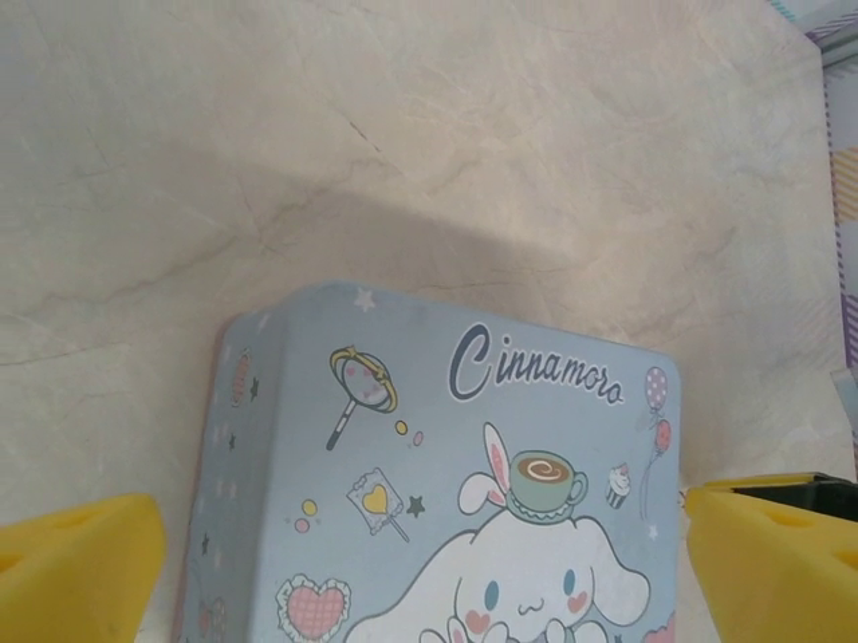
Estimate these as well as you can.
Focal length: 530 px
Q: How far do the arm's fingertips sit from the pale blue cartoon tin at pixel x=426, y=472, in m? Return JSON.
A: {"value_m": 0.050}
